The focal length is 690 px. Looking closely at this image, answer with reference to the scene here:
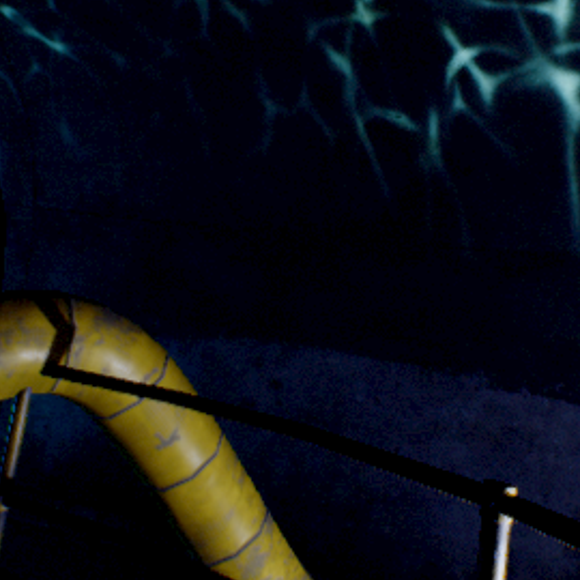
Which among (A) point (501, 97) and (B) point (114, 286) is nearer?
(A) point (501, 97)

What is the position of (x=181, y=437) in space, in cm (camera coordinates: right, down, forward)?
(-47, 64, 319)

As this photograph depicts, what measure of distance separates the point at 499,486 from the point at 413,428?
3.71m

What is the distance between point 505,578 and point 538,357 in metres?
1.46

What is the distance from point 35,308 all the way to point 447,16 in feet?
9.93

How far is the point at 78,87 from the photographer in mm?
5914

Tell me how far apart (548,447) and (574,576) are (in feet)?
2.52

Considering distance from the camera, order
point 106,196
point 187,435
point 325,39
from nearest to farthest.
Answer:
point 187,435 → point 325,39 → point 106,196

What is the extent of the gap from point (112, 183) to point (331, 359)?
2.57 meters

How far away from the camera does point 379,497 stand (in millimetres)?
5260

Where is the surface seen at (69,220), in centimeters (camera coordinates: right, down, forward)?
(-203, -68, 650)

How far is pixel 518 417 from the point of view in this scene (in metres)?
4.71

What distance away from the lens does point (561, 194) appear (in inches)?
174

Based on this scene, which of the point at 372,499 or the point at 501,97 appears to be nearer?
the point at 501,97

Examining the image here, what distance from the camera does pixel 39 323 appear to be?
2756 mm

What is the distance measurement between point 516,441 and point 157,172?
368cm

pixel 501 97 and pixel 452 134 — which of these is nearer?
pixel 501 97

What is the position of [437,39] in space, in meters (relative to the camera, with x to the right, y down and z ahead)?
(0.98, -1.66, 4.34)

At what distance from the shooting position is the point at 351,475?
17.7ft

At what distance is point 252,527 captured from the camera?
135 inches

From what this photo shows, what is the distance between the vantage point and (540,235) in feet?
15.1

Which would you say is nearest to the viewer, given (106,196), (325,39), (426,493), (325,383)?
(325,39)

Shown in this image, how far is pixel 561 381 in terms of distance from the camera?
179 inches
